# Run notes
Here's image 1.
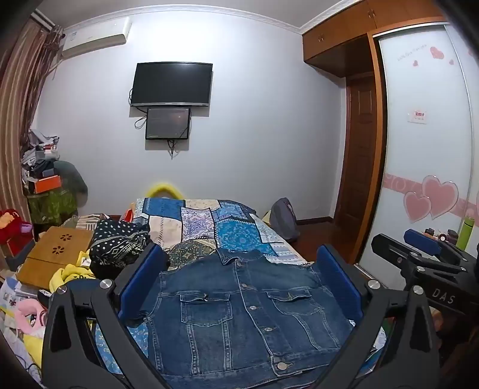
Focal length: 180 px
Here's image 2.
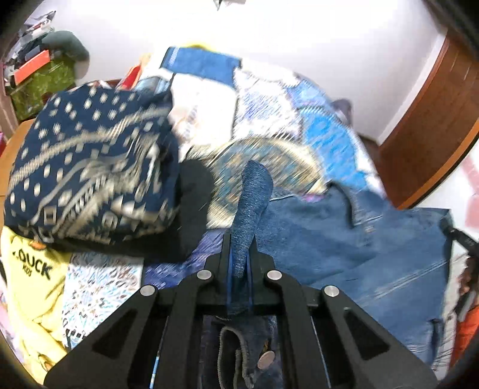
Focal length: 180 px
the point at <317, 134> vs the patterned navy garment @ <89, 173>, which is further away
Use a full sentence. For the point at <317, 134> versus the patterned navy garment @ <89, 173>, the deeper object is the point at <317, 134>.
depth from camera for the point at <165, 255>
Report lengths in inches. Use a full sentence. The point at <165, 255> lies at roughly 8.2in from the camera.
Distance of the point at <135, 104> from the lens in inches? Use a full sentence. The camera sees the point at <135, 104> at a depth of 7.6in.
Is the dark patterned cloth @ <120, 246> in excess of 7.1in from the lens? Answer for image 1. Yes
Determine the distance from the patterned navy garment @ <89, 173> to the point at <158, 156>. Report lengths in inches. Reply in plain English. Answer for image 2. Straight-line distance, the patterned navy garment @ <89, 173> to the point at <158, 156>: 2.7in.
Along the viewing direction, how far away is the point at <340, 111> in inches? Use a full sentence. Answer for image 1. Seen from the camera, the point at <340, 111> lies at a depth of 80.1in.
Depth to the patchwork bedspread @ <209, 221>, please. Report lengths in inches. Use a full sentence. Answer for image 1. In camera coordinates, the patchwork bedspread @ <209, 221> has a depth of 36.5in.
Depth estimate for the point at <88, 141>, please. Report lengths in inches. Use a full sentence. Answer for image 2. The point at <88, 141> is at a depth of 5.3in.
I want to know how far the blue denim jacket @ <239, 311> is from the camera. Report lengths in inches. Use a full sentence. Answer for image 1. The blue denim jacket @ <239, 311> is at a depth of 14.3in.
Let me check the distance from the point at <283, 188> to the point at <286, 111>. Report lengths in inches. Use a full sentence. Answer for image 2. The distance separating the point at <283, 188> and the point at <286, 111> is roughly 10.7in.
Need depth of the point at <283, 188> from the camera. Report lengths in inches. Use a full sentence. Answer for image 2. Looking through the camera, the point at <283, 188> is about 10.9in away.
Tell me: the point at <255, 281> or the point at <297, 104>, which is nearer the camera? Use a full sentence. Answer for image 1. Looking at the point at <255, 281> and the point at <297, 104>, what sits nearer the lens is the point at <255, 281>.
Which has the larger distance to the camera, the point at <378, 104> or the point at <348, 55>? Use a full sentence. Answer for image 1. For the point at <378, 104> versus the point at <348, 55>, the deeper object is the point at <348, 55>.
